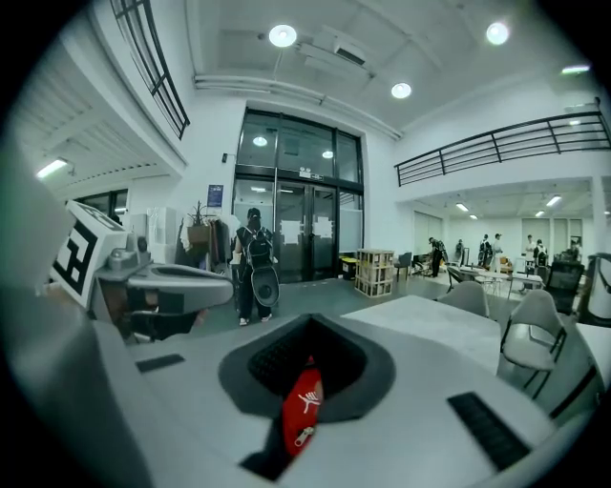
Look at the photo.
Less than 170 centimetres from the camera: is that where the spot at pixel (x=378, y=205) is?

No.

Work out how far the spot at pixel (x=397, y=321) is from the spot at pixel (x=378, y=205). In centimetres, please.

358.9 centimetres or so.

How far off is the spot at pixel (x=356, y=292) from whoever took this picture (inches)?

108.5 inches from the camera.

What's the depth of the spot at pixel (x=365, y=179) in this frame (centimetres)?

It's about 364.9 centimetres away.

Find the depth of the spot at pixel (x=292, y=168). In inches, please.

Somewhere near 122.3 inches.

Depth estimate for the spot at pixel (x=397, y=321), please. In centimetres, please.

58.1 centimetres, roughly.

